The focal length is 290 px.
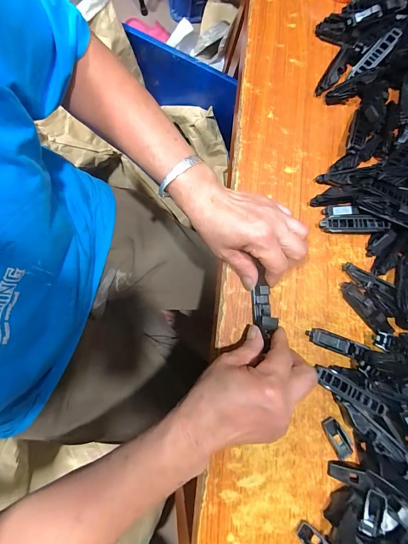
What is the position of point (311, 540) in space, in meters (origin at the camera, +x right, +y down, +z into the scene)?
(0.107, 0.268, 0.346)

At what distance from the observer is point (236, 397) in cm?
26.1

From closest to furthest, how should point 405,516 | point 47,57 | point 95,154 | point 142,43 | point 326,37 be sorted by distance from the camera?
1. point 47,57
2. point 405,516
3. point 326,37
4. point 95,154
5. point 142,43

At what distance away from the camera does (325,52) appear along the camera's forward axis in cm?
37.8

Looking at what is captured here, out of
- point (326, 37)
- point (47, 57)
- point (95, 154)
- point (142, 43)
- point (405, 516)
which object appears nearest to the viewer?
point (47, 57)

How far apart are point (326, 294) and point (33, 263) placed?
12.77 inches

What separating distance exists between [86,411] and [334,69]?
57.0 centimetres

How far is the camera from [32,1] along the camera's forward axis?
0.630 ft

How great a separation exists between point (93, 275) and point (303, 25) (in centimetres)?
46.2

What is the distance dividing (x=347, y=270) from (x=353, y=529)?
24.9cm

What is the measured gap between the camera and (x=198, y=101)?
77.5 centimetres

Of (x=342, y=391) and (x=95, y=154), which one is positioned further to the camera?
(x=95, y=154)

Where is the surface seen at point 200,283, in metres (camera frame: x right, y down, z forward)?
(-0.008, 0.012, 0.459)

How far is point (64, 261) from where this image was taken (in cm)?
31.8

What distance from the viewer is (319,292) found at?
1.191 feet

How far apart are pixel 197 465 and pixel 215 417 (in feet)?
0.136

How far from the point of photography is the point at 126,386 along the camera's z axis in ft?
1.441

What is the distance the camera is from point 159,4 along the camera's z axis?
0.953 m

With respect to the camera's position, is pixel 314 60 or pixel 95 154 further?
pixel 95 154

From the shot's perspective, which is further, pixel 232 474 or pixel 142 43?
pixel 142 43

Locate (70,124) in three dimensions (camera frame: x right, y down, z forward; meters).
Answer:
(-0.351, -0.390, 0.681)

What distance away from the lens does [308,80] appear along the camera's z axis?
371mm

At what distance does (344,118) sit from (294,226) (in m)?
0.200
